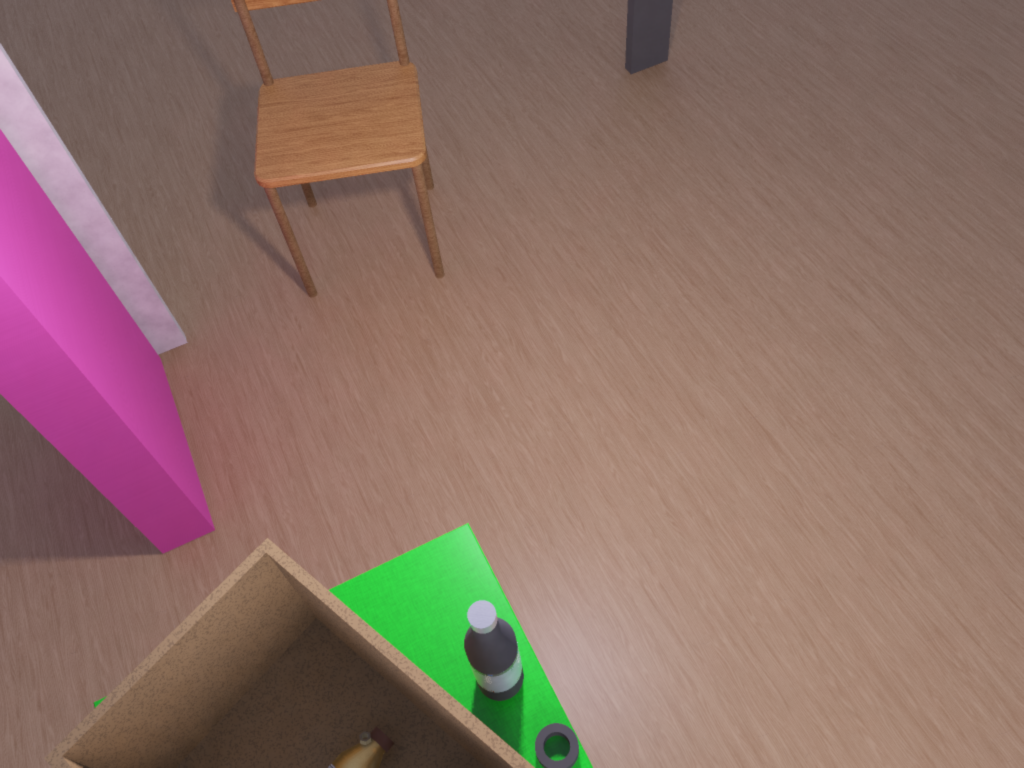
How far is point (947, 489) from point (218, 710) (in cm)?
172.6

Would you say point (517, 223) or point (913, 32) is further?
point (913, 32)

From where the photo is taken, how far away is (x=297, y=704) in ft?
3.580

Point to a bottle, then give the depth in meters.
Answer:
(493, 653), 0.950 meters

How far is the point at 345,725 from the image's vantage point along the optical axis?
3.519 feet

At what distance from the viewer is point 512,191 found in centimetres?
274.2

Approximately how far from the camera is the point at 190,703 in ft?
3.312

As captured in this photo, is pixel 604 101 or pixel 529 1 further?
pixel 529 1

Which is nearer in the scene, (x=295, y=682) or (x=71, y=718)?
(x=295, y=682)

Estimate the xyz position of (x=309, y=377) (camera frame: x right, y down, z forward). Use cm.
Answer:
(-55.9, -1.8, 238.9)

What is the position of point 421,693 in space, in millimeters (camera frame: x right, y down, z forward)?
(-96, 329, 920)

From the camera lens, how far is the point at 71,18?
3.485 m

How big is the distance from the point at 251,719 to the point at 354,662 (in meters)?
0.141

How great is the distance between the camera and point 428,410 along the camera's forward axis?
90.53 inches

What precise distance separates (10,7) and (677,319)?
3099 millimetres

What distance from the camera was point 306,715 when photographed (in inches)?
42.63

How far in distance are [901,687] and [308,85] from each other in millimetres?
2083

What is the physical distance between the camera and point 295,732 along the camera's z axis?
3.518 ft
